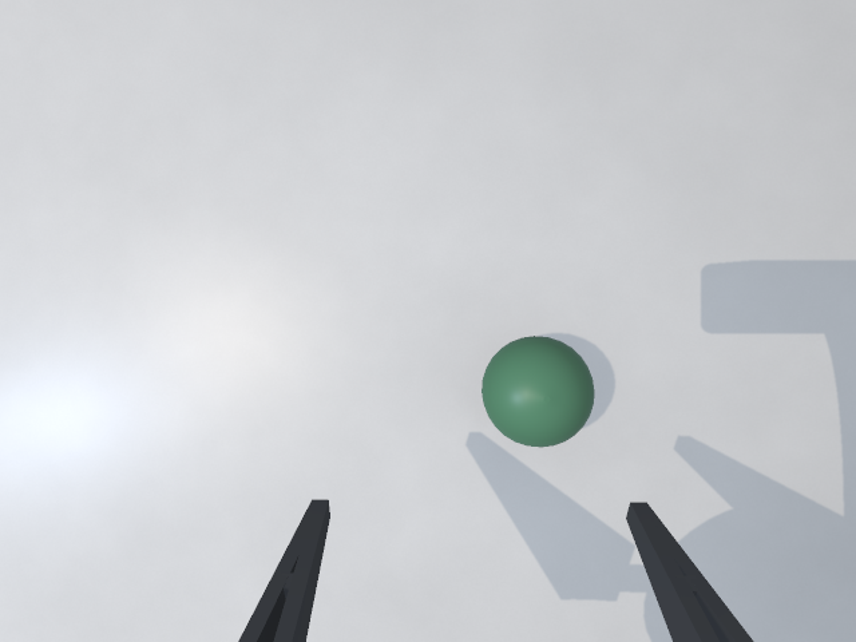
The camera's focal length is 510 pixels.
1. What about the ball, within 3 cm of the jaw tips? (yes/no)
no
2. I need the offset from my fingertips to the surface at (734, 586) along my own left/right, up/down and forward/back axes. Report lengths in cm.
10.8 cm to the right / 8.3 cm down / 3.7 cm forward
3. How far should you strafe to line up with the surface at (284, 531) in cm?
7.2 cm to the left
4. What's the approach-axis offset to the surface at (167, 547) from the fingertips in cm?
5.2 cm
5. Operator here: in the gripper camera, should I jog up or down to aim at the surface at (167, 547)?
down
